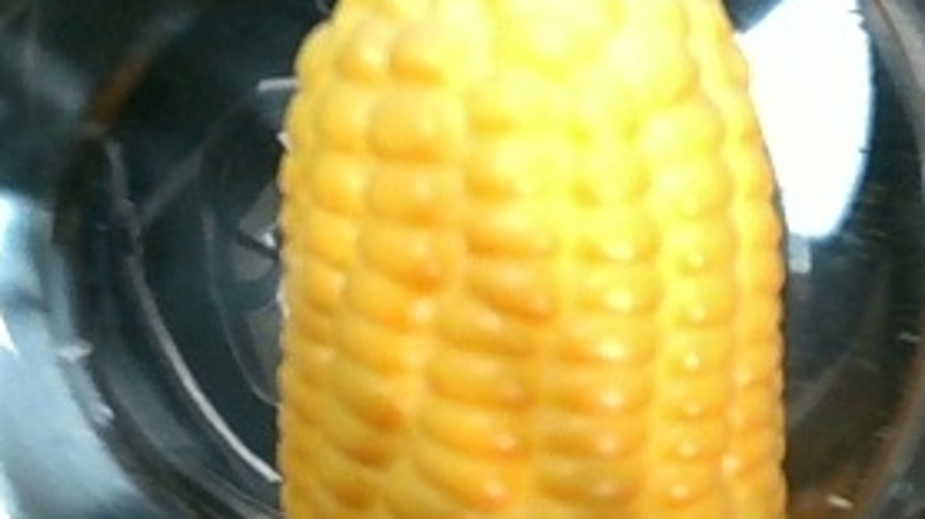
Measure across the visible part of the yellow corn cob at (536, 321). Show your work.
Physical size ≈ 4.1 cm
Endpoints: (287, 321), (780, 321)
Size in the image = 780 - 287 = 493 px
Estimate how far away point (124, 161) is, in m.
0.220
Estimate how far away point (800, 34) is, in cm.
20.3
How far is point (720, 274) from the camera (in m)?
0.103
